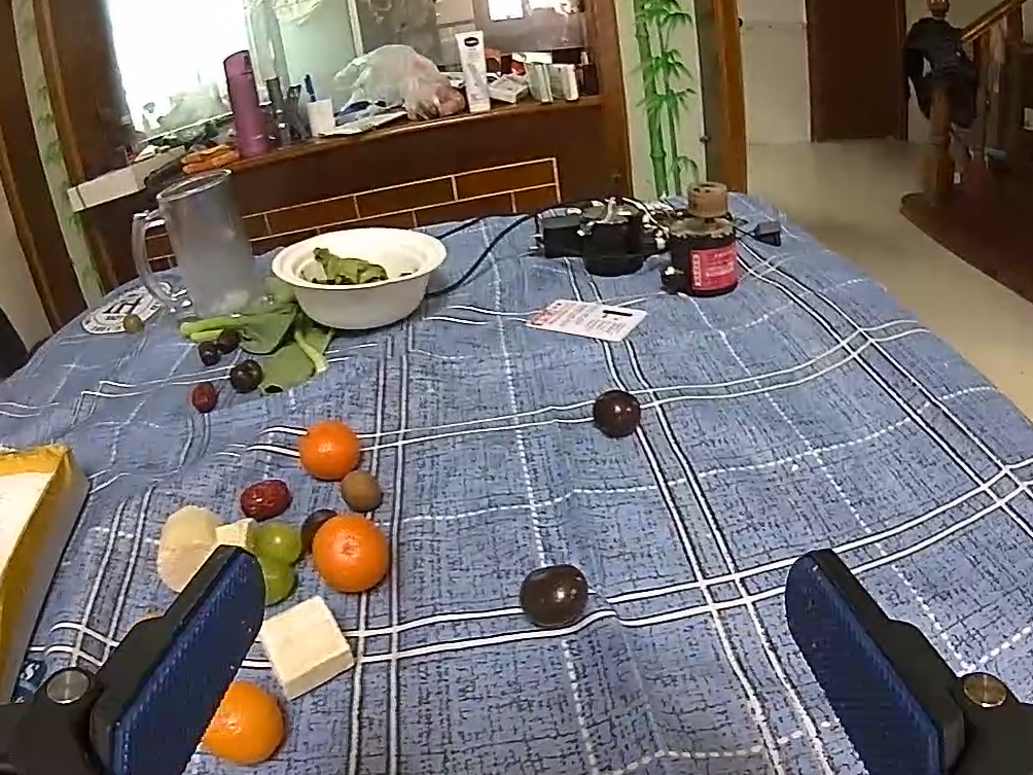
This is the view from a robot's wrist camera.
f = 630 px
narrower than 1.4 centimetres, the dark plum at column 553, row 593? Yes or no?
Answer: no
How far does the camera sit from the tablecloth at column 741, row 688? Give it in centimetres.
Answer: around 20.6 centimetres
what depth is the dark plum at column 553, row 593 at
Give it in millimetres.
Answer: around 243 millimetres
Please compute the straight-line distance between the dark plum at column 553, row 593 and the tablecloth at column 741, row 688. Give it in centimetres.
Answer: around 8.5 centimetres
